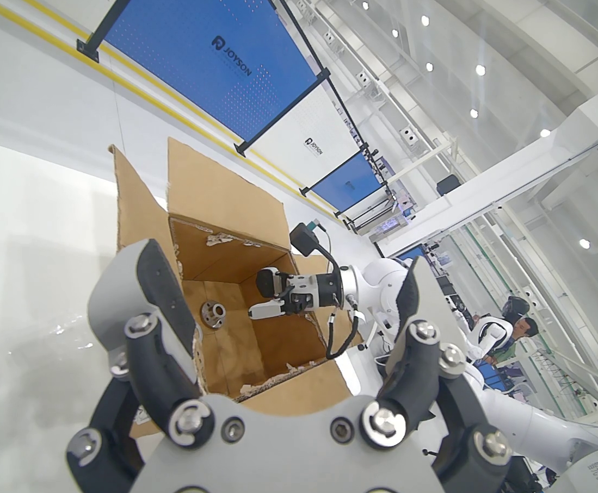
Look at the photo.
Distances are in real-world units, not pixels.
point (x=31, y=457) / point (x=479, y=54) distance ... 23.1 feet
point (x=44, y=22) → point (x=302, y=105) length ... 6.4 feet
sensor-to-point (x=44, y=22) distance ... 4.4 feet
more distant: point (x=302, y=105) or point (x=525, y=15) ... point (x=525, y=15)
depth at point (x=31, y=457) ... 0.7 feet
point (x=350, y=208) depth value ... 15.7 feet
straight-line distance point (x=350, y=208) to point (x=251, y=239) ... 14.7 feet
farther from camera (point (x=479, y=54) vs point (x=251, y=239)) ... point (x=479, y=54)
